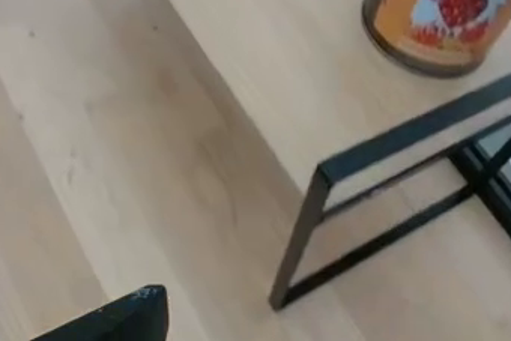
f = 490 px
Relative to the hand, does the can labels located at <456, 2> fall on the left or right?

From what I can see, right.

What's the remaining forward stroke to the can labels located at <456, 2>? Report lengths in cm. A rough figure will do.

Roughly 15 cm.

